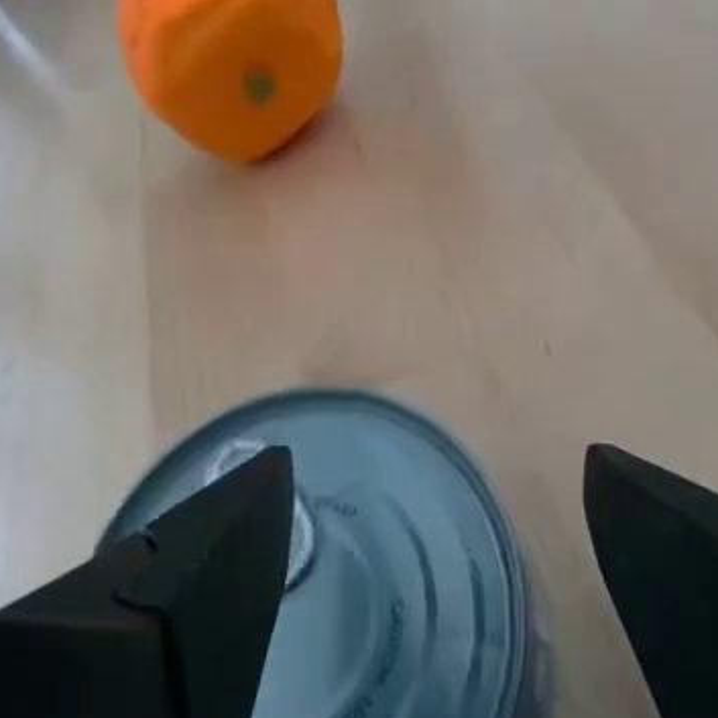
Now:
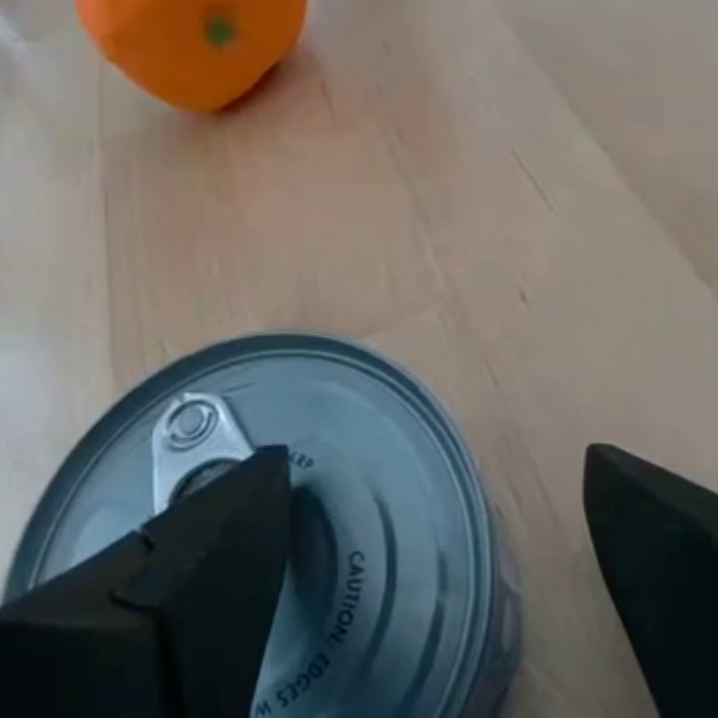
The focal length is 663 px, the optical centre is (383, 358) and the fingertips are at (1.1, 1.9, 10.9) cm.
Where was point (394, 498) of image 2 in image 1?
[432, 546]
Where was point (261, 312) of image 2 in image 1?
[295, 358]
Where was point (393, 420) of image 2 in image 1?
[428, 469]
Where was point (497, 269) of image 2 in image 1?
[520, 321]
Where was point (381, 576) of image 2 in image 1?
[421, 624]
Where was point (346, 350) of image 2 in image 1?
[381, 405]
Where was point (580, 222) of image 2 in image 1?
[598, 277]
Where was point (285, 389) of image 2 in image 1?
[327, 440]
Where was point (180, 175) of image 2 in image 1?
[219, 224]
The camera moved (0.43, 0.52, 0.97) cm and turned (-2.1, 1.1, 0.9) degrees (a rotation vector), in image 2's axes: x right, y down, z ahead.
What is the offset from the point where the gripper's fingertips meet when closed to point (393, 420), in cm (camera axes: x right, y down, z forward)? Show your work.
Match in image 1: (428, 469)
Lens distortion: small
Corrected for the turn = (428, 469) rotated by (2.1, -1.1, -0.9) degrees = (417, 443)
Shift in x = 417 − 393 = 24 px
Pixels from centre = 417 − 383 = 34 px
Depth = (focal length × move right − pixels from centre × move ahead) / shift = (663 × 0.43 − 34 × 0.97) / 24 = (285.09 − 32.98) / 24 = 252.11 / 24 = 10.5 cm
Right of the camera = (x − centre x) × depth / focal length = (393 − 383) × 10.5 / 663 = 0.2 cm
Down from the camera = (y − centre y) × depth / focal length = (420 − 358) × 10.5 / 663 = 1.0 cm
Offset = (right, down, depth) − fingertips = (0.2, 1.0, 10.5) − (1.1, 1.9, 10.9) = (-0.9, -0.9, -0.4) cm
Between the fingers? yes
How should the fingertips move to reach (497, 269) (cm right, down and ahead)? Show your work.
Match in image 1: (520, 321)
Lens distortion: small
Corrected for the turn = (520, 321) rotated by (2.1, -1.1, -0.9) degrees = (506, 295)
Shift in y = 295 − 269 = 26 px
Pixels from centre = 295 − 358 = -63 px
Depth = (focal length × move down − pixels from centre × move ahead) / shift = (663 × 0.52 − (-63) × 0.97) / 26 = (344.76 − (-61.11)) / 26 = 405.87 / 26 = 15.6 cm
Right of the camera = (x − centre x) × depth / focal length = (497 − 383) × 15.6 / 663 = 2.7 cm
Down from the camera = (y − centre y) × depth / focal length = (269 − 358) × 15.6 / 663 = -2.1 cm
Offset = (right, down, depth) − fingertips = (2.7, -2.1, 15.6) − (1.1, 1.9, 10.9) = (1.6, -4.0, 4.7) cm
Between the fingers? no
